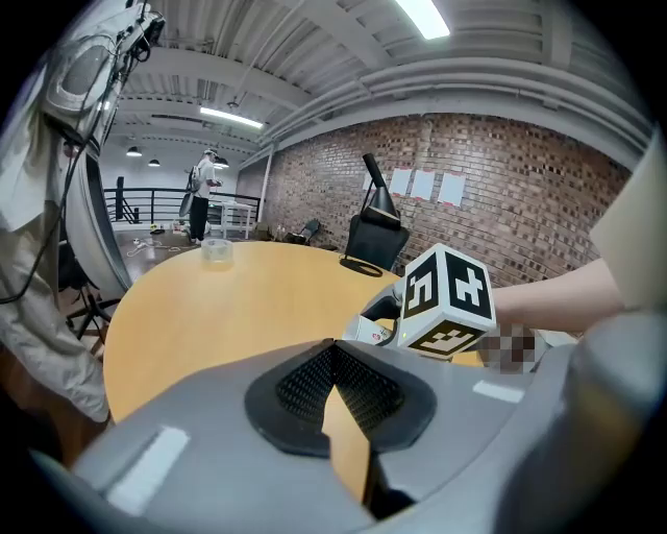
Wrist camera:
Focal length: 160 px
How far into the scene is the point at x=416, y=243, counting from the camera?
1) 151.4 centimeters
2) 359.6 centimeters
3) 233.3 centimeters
1
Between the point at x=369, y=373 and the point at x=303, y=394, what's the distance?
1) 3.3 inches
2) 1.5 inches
2
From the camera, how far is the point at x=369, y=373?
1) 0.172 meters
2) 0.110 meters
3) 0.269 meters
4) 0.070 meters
4
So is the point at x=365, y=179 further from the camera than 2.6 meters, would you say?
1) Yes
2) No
2
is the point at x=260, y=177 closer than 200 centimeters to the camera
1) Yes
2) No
2
